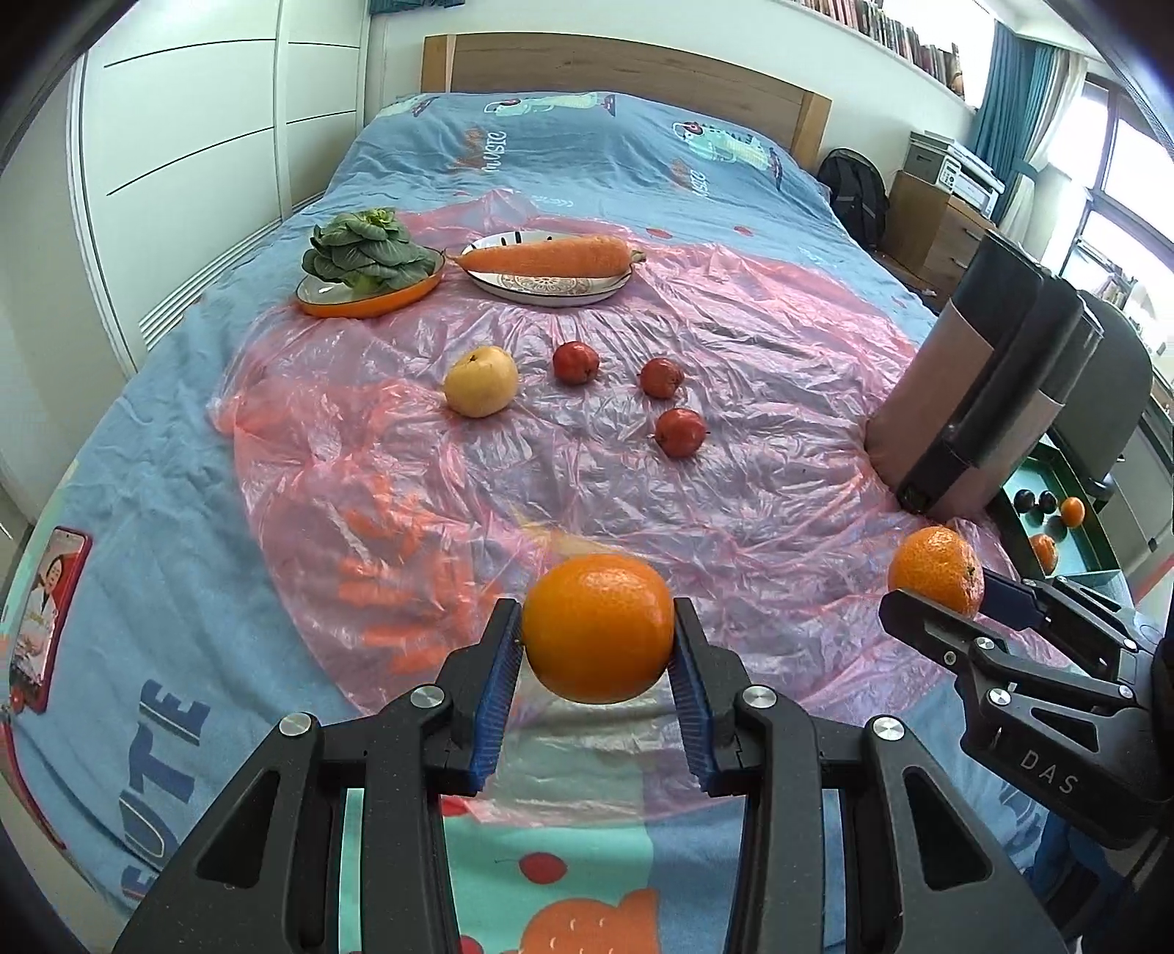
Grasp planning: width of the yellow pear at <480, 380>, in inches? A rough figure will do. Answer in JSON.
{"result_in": 2}
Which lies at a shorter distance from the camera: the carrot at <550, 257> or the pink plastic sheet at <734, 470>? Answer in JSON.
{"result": "pink plastic sheet"}
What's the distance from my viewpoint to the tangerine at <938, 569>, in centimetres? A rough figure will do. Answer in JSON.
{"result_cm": 13}
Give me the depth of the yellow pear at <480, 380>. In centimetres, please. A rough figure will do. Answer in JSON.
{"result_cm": 28}
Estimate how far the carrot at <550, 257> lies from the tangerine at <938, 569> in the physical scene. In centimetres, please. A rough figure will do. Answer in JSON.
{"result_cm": 43}
